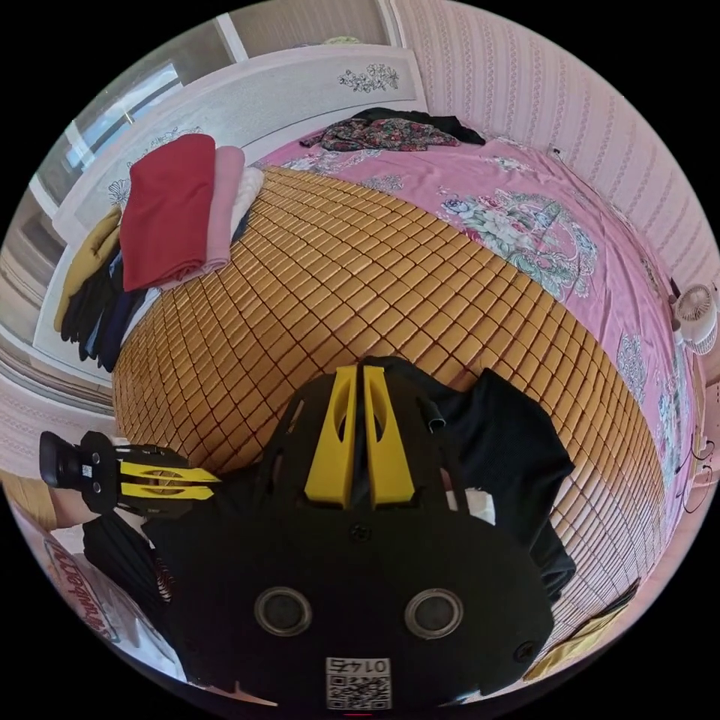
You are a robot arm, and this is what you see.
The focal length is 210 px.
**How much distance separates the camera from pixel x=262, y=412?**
24.4cm

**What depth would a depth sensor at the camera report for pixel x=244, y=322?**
29.1cm

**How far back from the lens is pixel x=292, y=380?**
25.1cm

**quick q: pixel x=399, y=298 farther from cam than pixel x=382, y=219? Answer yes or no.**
no

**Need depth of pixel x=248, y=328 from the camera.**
28.6cm

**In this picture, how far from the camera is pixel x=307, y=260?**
31.0cm

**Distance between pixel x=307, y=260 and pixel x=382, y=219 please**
15.6cm

